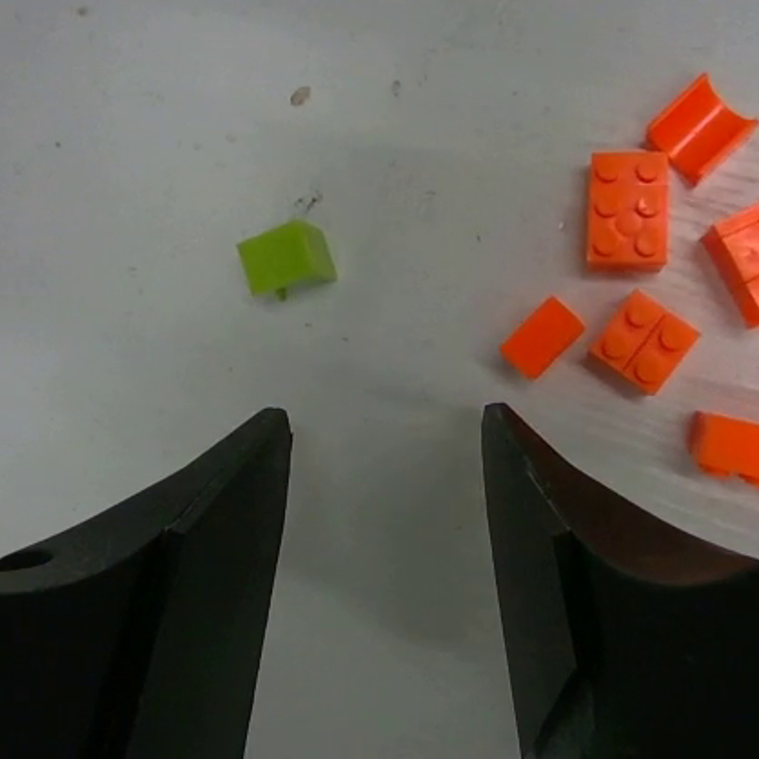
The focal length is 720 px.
<question>Would a small rightward step of the gripper, as seen by the wrist camera, shrink its side-to-side gap to the small orange lego seen at <647, 340>?</question>
<answer>yes</answer>
<question>Placing a thin print of this photo face up on a lightbox and looking down, which side would the small orange lego seen at <647, 340> appear on: left or right?</question>
<answer>right</answer>
<question>If the arm picks up objects in order from the right of the image to the left, which does it grab first, the small smooth orange brick seen at <549, 331> or the lime green brick seen at <284, 258>?</question>
<answer>the small smooth orange brick</answer>
<question>If a card slides sideways across the lens and the small smooth orange brick seen at <549, 331> is still visible after the lime green brick seen at <284, 258> is hidden, which side did the card come from, left or right?</question>
<answer>left</answer>
